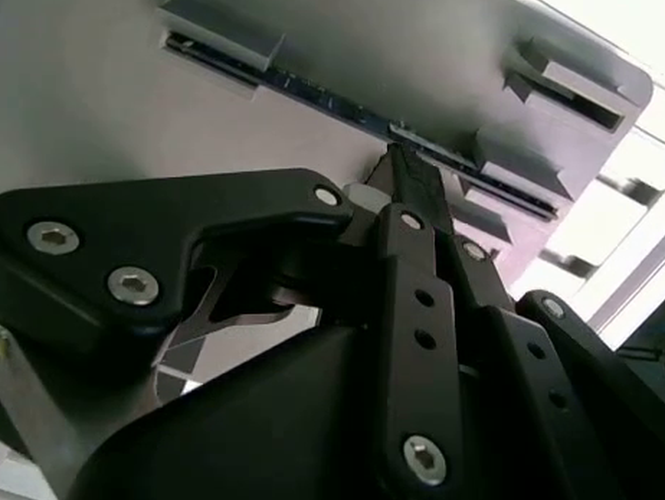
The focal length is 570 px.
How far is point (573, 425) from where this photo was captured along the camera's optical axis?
0.270 feet

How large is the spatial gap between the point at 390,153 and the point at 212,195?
75 millimetres

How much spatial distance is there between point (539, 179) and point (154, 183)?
5.35 inches

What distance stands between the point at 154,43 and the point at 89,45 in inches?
1.60

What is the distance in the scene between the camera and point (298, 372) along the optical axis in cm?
8.0

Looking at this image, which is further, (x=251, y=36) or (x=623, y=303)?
(x=623, y=303)

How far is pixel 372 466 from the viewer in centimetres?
6.5

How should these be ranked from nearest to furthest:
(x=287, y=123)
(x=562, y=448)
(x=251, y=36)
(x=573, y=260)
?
(x=562, y=448)
(x=251, y=36)
(x=287, y=123)
(x=573, y=260)

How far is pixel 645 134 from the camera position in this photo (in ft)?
0.664

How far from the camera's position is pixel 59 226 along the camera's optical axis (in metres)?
0.082

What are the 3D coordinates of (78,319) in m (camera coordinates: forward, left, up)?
(0.073, 0.031, -0.009)

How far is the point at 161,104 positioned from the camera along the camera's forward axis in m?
0.202

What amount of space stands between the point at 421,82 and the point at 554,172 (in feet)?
0.198

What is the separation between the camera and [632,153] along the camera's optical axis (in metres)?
0.206

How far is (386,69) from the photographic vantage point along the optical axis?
190mm

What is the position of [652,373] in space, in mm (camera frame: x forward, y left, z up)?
(1257, -722, -280)

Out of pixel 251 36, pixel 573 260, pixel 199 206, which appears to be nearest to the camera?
pixel 199 206

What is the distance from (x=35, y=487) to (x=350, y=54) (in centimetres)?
30.3

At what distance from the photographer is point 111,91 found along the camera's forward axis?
20.1cm

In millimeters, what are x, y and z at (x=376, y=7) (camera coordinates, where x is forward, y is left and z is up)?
(180, -14, 78)

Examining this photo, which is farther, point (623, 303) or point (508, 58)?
point (623, 303)

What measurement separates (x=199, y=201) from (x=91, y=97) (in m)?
0.129

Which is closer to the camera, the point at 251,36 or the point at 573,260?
the point at 251,36
